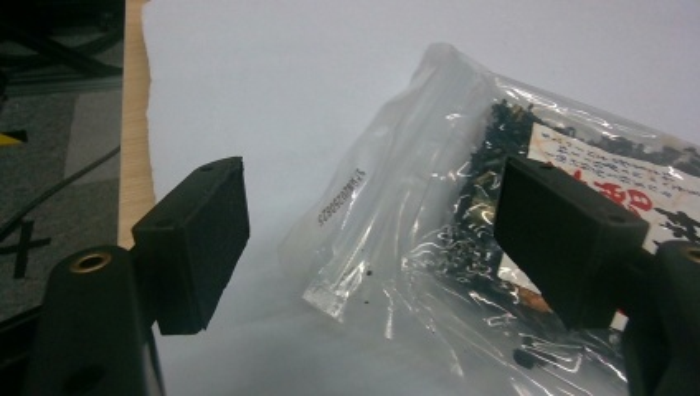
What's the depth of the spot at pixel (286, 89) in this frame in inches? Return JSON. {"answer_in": 8.2}
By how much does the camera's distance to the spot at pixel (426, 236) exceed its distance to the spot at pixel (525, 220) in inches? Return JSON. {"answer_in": 1.8}
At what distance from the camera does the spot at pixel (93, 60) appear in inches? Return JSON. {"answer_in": 43.1}
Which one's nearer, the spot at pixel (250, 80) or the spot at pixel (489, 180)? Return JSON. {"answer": "spot at pixel (489, 180)"}
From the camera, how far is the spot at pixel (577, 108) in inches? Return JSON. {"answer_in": 8.6}
